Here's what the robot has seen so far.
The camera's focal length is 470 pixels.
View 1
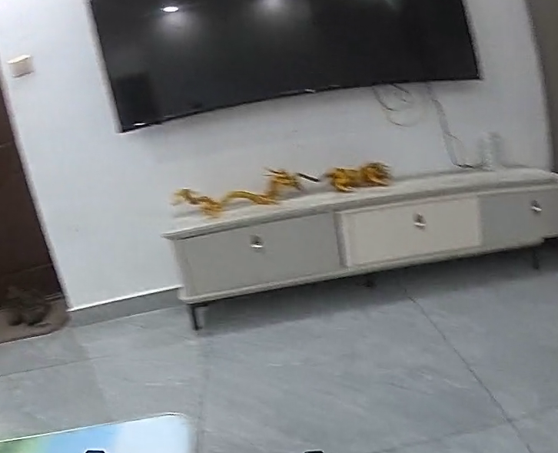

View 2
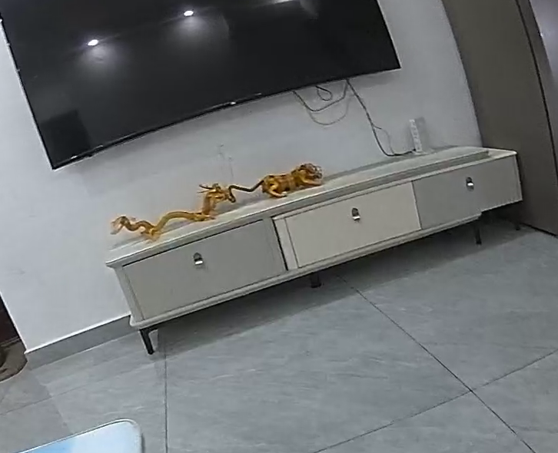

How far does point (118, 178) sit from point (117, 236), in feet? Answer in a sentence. They're about 0.8 feet apart.
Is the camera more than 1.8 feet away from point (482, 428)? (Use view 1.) Yes
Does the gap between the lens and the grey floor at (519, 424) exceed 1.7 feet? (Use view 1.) Yes
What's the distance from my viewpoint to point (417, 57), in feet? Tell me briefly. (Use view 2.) 7.0 feet from the camera.
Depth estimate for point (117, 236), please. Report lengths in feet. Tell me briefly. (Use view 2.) 6.1 feet, roughly.
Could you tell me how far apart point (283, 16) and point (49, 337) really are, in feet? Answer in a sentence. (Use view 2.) They're about 5.9 feet apart.
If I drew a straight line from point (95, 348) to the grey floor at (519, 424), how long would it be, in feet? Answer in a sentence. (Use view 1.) My estimate is 5.3 feet.
